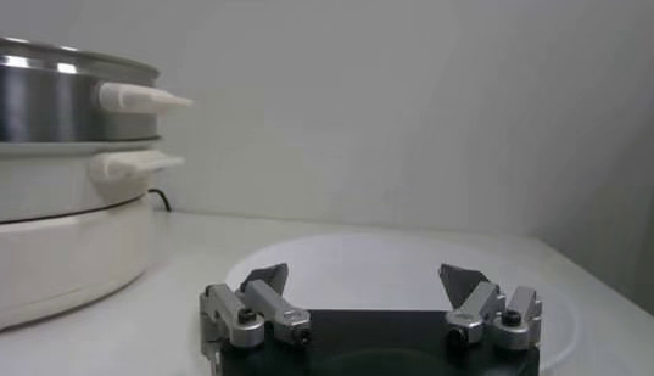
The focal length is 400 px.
1. From where the camera sits, does point 458,82 lie nearer than the steamer at 37,87? Reply YES or NO.
NO
2. How much more distant from the viewpoint is point 96,41 than point 526,340? (in cm)
56.4 cm
3. Find the distance between point 104,74 and the camera. (in cm)
34.2 cm
4. Work out how far point 583,355 is from the camera's viewpoint. (in cm)
31.5 cm
5. Give me the depth of point 463,135. (in cm)
66.0 cm
